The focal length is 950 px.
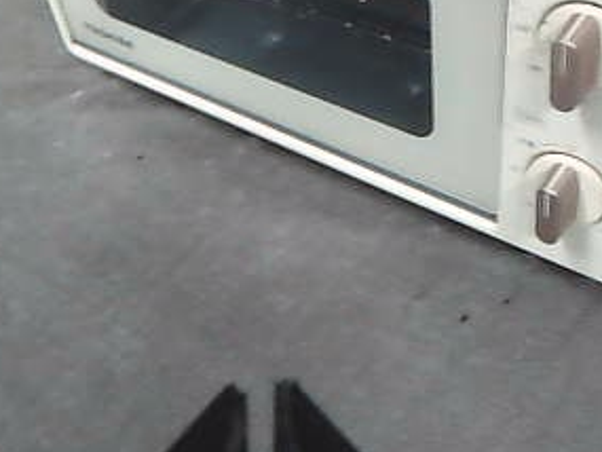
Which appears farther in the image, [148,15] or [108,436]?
[148,15]

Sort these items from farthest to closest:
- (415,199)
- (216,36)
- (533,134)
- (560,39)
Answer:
(216,36), (415,199), (533,134), (560,39)

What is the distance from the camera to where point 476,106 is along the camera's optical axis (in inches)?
15.85

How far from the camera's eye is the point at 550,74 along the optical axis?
34.1 centimetres

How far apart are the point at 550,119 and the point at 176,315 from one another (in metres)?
0.207

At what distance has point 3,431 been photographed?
1.450ft

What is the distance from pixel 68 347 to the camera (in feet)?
1.539

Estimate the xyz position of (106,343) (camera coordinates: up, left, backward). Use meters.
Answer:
(-0.058, 0.096, -0.469)

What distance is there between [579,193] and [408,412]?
122 mm

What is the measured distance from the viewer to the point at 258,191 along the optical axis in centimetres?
52.5

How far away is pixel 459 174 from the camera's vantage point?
44.1 cm

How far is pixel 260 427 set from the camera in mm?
431

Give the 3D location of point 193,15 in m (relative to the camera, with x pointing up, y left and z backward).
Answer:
(0.117, 0.060, -0.521)

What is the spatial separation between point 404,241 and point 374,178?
0.121 ft

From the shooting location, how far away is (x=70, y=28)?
1.895ft

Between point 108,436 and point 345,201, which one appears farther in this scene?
point 345,201

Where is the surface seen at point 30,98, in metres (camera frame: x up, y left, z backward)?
(0.082, 0.173, -0.599)

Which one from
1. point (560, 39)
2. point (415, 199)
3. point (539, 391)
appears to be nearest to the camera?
point (560, 39)

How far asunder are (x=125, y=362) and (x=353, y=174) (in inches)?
5.86

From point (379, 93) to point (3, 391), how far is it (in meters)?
0.229

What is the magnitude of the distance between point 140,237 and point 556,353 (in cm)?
22.0

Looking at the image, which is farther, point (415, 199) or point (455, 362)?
point (415, 199)

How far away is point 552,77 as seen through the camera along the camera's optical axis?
1.115 feet
